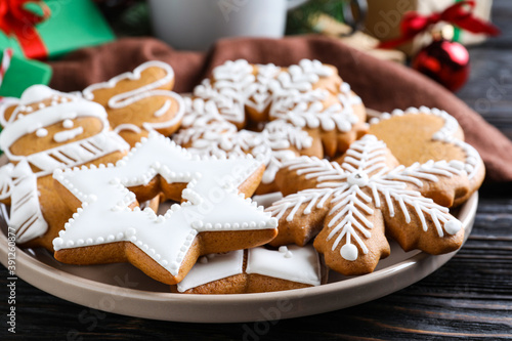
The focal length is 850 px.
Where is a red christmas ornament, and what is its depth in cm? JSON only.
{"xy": [443, 62], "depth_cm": 53.6}
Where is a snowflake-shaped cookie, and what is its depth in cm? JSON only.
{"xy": [366, 207], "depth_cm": 35.5}
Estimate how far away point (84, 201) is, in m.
0.354
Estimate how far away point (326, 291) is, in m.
0.326
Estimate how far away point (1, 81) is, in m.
0.454
